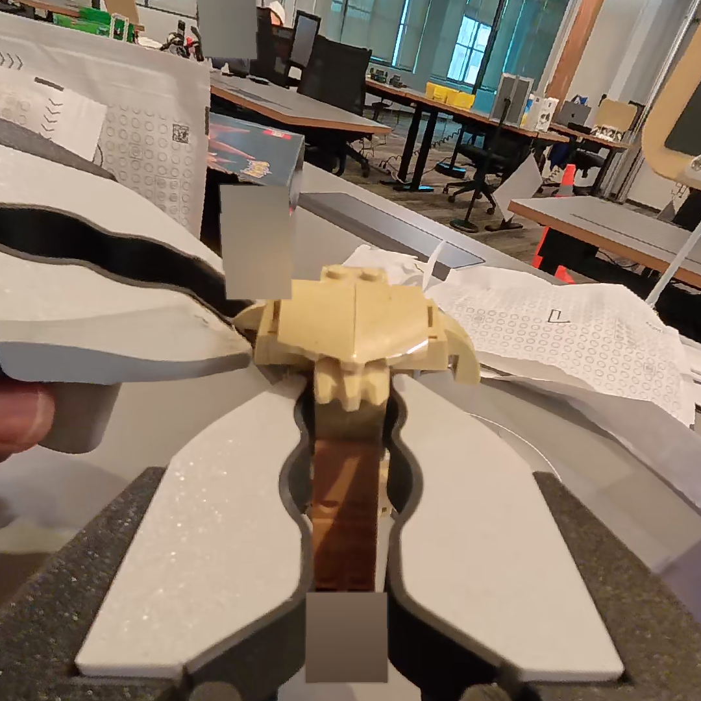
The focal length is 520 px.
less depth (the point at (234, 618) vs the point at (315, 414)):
point at (234, 618)
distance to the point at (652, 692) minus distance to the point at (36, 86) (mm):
-319
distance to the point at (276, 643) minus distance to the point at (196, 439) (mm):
-34
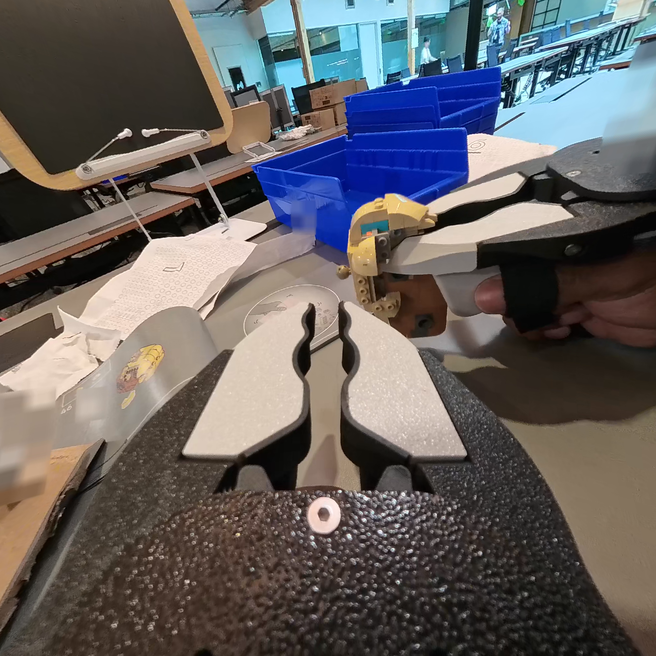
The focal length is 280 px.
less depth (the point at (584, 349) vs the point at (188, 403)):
point at (188, 403)
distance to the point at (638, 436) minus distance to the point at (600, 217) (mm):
35
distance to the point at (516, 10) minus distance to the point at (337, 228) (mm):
4521
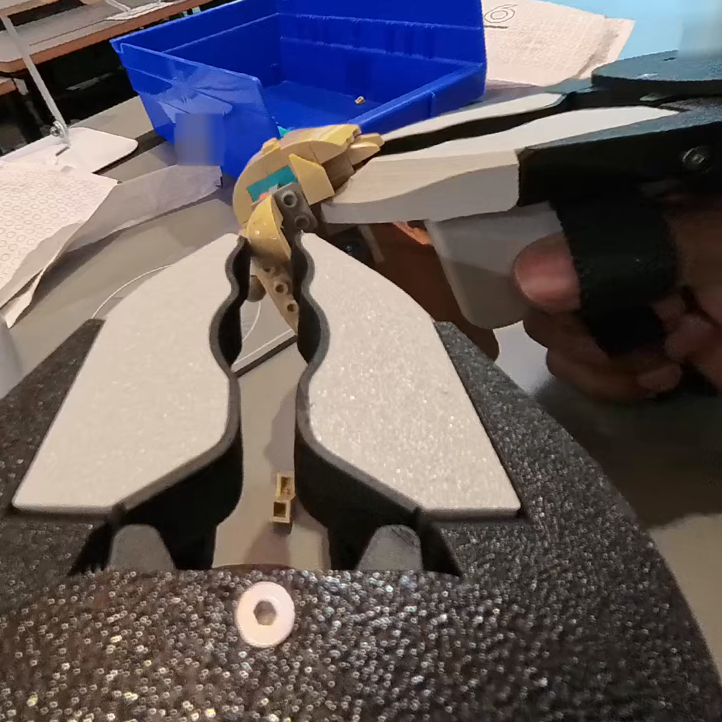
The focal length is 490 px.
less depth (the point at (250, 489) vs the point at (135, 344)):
point at (135, 344)
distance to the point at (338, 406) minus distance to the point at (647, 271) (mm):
-63
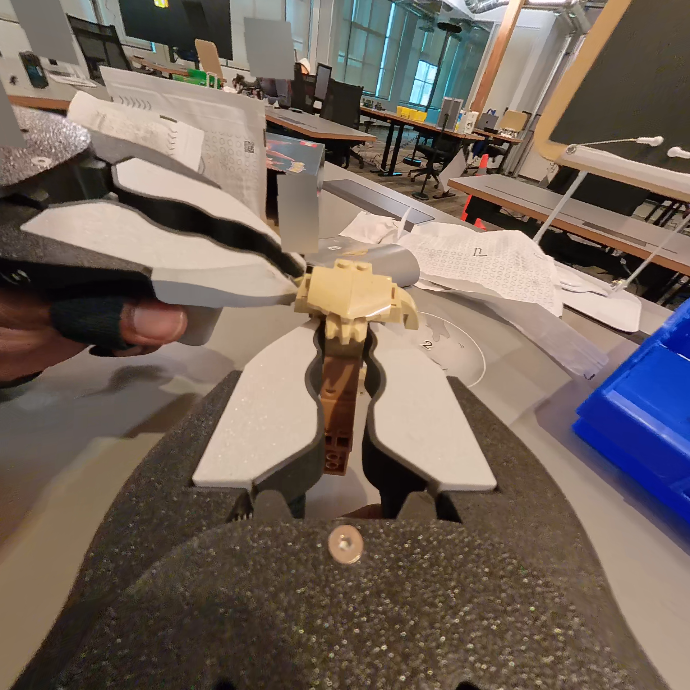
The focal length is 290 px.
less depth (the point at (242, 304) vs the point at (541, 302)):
point at (242, 304)
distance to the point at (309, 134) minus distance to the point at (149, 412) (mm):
1920
